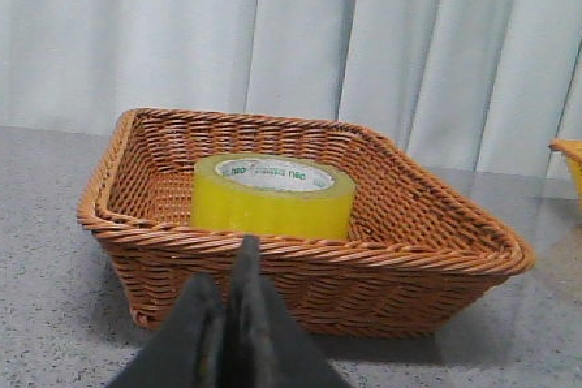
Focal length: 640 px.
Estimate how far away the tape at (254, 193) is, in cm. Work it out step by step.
Real span ≈ 10.4 cm
Opposite edges: (192, 187), (352, 203)
Span in the image = √((352 − 192)² + (203 − 187)²) = 161 px
Depth = focal length × real span / span in the image = 640 × 10.4 / 161 = 41.3 cm
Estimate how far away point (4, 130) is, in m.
0.764
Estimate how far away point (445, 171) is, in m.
0.808
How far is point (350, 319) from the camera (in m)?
0.347
